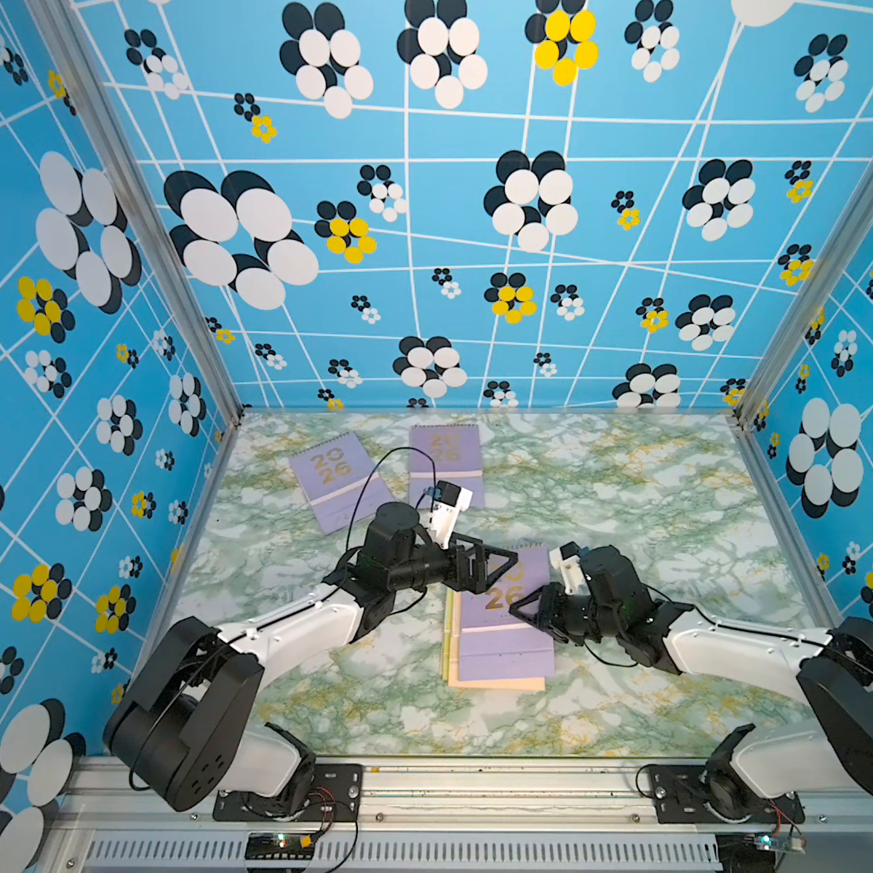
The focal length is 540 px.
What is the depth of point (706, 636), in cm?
59.0
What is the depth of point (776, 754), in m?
0.57
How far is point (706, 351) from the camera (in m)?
1.14
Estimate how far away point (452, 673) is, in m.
0.84
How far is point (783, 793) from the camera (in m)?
0.59
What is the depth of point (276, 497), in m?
1.08
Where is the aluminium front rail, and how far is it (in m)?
(545, 815), 0.738 m
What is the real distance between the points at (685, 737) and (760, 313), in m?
0.80
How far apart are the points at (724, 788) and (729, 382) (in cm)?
84.7
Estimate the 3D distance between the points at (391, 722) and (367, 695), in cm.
5.6
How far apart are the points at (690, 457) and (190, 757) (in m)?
1.04
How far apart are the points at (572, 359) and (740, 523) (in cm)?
47.2
